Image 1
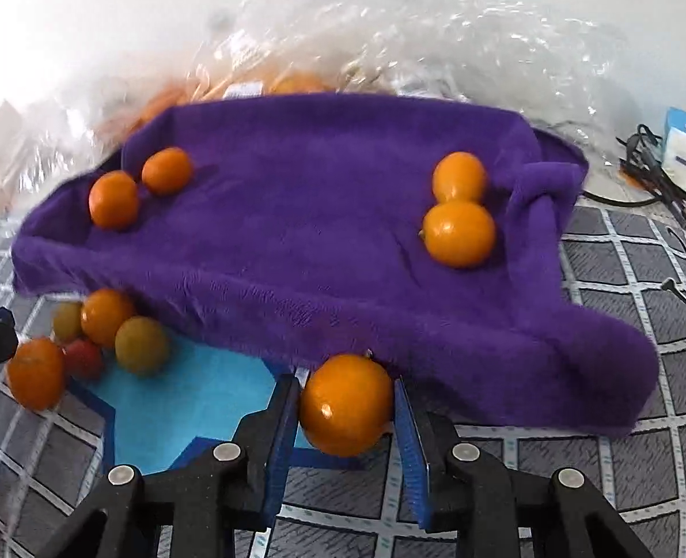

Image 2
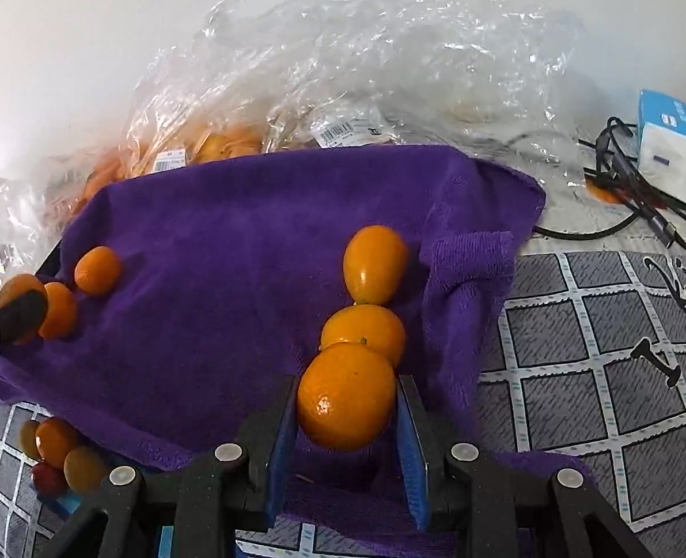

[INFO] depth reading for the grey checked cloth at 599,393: 120 mm
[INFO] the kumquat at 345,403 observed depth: 99 mm
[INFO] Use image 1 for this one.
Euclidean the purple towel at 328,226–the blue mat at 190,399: 116 mm
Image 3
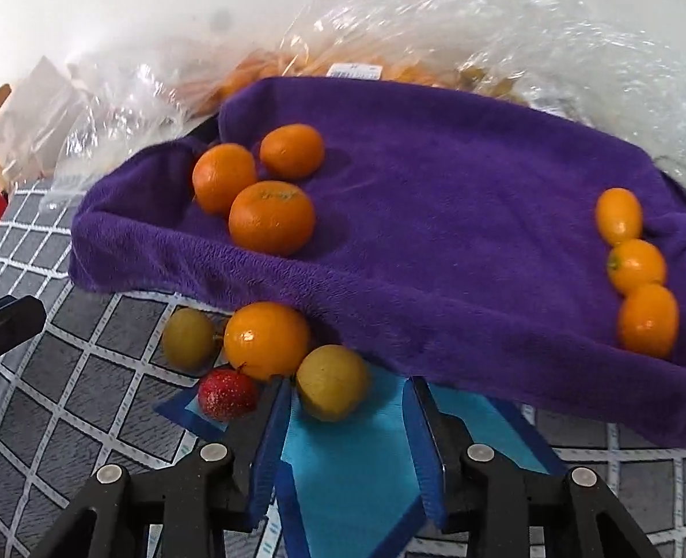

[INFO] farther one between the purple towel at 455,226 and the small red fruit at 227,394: The purple towel
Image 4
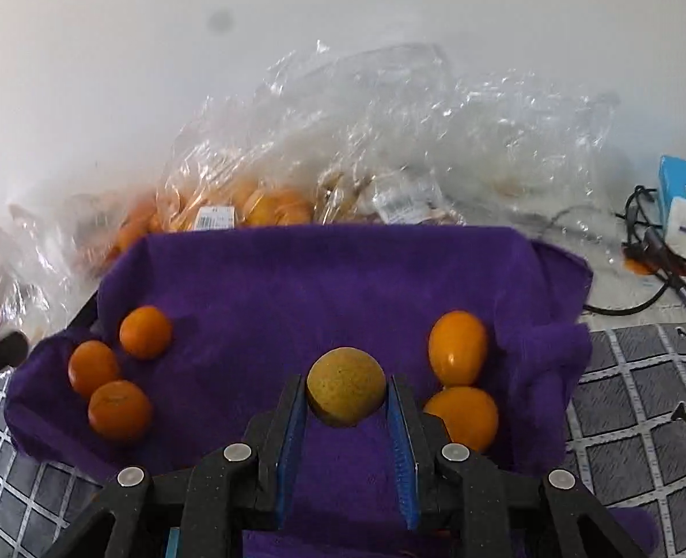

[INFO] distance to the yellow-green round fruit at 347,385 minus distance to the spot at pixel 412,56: -181 mm
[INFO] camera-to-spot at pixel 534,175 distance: 281 mm
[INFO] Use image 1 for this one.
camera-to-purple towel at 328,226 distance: 197 mm
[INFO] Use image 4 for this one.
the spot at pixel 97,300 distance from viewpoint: 247 mm
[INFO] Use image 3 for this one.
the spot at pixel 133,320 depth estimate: 161 mm
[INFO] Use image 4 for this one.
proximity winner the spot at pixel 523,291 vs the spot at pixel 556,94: The spot at pixel 523,291
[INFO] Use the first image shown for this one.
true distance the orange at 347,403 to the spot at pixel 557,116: 329 mm
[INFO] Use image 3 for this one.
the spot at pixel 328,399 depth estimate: 113 mm
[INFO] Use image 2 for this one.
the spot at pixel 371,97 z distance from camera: 257 mm
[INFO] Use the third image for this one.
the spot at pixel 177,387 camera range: 136 mm
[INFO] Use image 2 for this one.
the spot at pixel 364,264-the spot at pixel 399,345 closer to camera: The spot at pixel 399,345
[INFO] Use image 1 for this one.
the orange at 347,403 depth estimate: 101 mm
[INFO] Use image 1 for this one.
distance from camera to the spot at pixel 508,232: 164 mm
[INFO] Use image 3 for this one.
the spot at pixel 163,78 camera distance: 274 mm
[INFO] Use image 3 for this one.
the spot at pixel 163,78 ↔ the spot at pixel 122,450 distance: 322 mm
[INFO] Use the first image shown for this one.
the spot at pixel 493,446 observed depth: 113 mm
